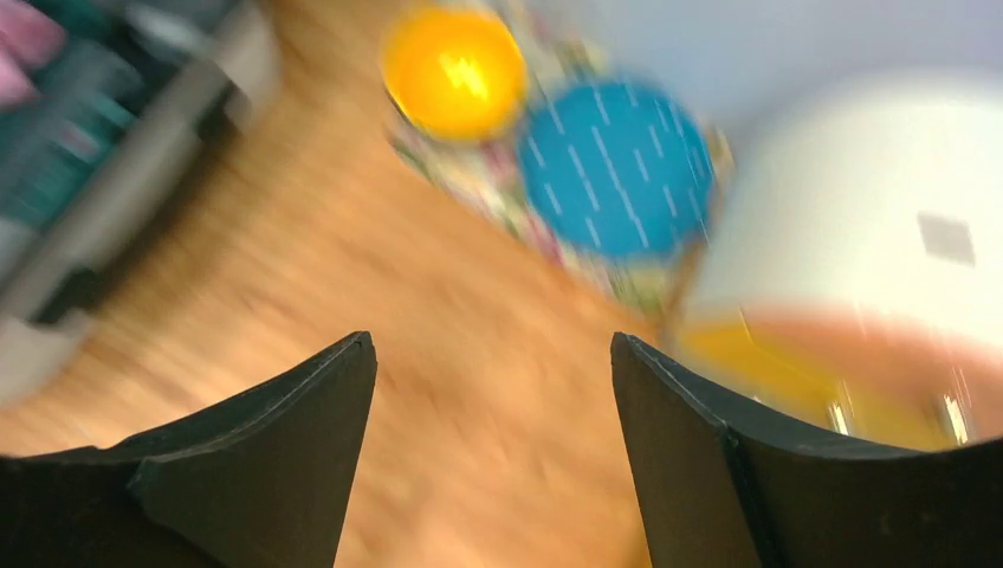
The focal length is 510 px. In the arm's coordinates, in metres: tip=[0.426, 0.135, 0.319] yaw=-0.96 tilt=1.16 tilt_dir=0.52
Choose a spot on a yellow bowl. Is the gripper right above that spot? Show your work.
Yellow bowl: at (454, 65)
Going straight down, the gripper lands at: (423, 396)
Offset right in the picture ≈ 0.014 m
Offset up in the picture ≈ 0.280 m
Picture right, in the arm's axes = (cos(yaw), sin(yaw)) = (cos(-0.96), sin(-0.96)) = (0.574, -0.819)
Picture up, in the arm's axes = (-sin(yaw), cos(yaw)) = (0.819, 0.574)
Move = offset right * picture right + offset up * picture up = 0.014 * (0.574, -0.819) + 0.280 * (0.819, 0.574) = (0.237, 0.149) m
Goal = tip + move = (0.426, 0.135) + (0.237, 0.149) = (0.663, 0.284) m
Length of the move = sqrt(0.237^2 + 0.149^2) = 0.280 m
Lined up (within 0.02 m)? 0.280 >= 0.02, so no
